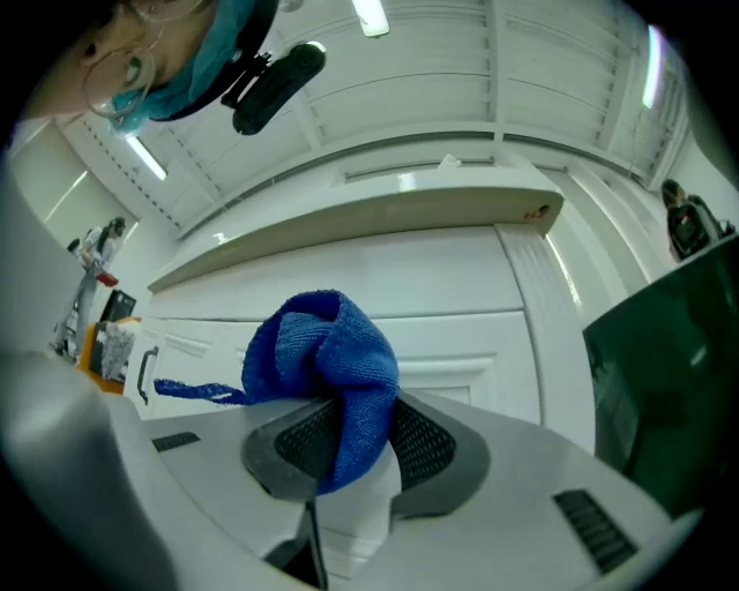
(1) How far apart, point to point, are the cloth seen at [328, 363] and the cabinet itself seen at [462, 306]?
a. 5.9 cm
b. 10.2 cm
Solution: b. 10.2 cm
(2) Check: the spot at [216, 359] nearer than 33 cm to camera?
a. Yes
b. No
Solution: a. Yes
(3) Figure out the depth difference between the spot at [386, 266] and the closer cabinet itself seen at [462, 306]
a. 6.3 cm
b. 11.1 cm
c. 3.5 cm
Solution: c. 3.5 cm
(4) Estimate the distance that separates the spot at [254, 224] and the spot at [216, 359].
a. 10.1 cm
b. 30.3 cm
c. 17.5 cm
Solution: c. 17.5 cm
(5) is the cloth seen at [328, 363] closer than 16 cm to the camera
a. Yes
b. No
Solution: a. Yes
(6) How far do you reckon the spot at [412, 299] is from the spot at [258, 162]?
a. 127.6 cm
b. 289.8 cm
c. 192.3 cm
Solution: b. 289.8 cm
